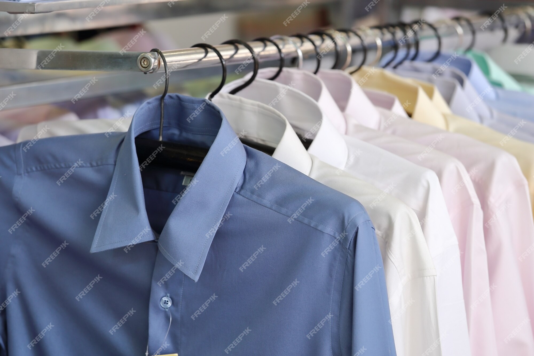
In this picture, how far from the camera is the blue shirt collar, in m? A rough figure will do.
0.86
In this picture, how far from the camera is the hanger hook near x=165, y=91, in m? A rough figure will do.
0.92
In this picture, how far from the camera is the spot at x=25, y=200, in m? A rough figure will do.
0.97
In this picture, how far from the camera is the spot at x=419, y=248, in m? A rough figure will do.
0.85
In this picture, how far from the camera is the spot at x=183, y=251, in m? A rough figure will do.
0.86
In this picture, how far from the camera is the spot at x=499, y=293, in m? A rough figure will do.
0.99
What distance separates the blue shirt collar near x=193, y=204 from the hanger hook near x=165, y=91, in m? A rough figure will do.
0.15
